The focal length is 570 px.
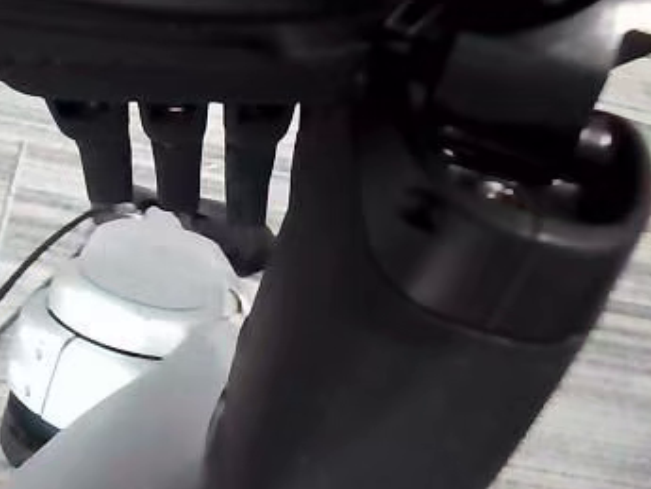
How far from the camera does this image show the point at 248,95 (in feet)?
0.22

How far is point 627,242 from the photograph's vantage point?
0.225 ft

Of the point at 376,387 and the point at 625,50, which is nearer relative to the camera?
the point at 625,50

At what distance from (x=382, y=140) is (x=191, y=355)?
185mm

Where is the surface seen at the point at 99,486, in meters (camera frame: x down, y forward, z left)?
(0.076, 0.170, 0.071)

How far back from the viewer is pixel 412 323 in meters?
0.08

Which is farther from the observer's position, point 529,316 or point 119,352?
point 119,352

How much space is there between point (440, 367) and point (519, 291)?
0.63 inches

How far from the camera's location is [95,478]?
0.17m

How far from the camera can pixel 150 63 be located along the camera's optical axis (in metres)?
0.06

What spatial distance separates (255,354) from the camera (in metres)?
0.10

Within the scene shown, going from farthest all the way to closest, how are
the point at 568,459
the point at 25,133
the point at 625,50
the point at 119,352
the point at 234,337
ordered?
the point at 568,459 > the point at 25,133 > the point at 119,352 > the point at 234,337 > the point at 625,50

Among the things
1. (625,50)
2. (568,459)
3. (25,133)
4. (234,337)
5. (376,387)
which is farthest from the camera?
(568,459)

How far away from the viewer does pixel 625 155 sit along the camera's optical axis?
0.07 meters

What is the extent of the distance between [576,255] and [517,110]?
0.02 m

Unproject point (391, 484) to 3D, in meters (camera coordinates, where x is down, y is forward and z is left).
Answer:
(0.041, 0.101, -0.011)

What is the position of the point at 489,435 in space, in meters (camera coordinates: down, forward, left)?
(0.029, 0.091, -0.024)

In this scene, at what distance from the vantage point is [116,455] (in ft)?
0.59

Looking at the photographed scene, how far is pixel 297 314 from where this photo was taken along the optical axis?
8.8 cm

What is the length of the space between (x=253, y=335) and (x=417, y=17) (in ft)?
0.21

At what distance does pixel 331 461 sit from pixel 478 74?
0.07 m

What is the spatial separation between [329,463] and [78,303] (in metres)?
0.21

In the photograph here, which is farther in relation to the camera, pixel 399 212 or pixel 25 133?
pixel 25 133
